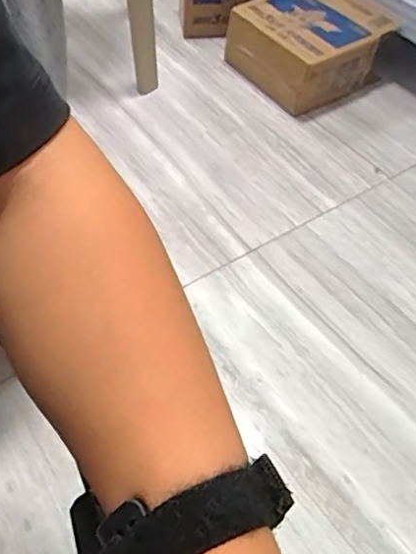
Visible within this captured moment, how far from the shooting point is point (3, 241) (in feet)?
0.75

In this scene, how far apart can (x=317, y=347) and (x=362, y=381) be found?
61 millimetres

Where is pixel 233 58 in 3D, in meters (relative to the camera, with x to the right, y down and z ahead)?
(0.042, -0.378, 1.019)

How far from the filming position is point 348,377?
66.3cm

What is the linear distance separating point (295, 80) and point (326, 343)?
431 mm

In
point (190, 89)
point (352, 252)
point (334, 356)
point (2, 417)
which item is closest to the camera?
point (2, 417)

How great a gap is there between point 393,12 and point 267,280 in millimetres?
514

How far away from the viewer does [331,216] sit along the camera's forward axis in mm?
813

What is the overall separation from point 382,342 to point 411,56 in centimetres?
53.1

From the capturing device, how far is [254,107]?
95.1 cm

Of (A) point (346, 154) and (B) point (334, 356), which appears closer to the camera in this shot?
(B) point (334, 356)

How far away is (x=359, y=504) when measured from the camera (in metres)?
0.58

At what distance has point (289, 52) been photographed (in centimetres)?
91.0

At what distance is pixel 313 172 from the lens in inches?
34.16

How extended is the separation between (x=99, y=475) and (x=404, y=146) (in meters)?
0.83

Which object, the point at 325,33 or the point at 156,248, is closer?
the point at 156,248

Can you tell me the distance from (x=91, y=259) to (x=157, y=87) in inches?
31.38

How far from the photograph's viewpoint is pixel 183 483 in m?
0.20

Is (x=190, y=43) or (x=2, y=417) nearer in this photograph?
(x=2, y=417)

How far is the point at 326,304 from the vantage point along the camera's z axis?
0.72 meters

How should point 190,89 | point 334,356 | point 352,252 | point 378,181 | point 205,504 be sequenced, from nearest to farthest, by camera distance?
point 205,504, point 334,356, point 352,252, point 378,181, point 190,89

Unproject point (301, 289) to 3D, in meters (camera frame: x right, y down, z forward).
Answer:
(0.113, 0.015, 0.732)

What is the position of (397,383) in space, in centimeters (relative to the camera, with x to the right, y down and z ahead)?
(20.7, 11.8, 66.1)
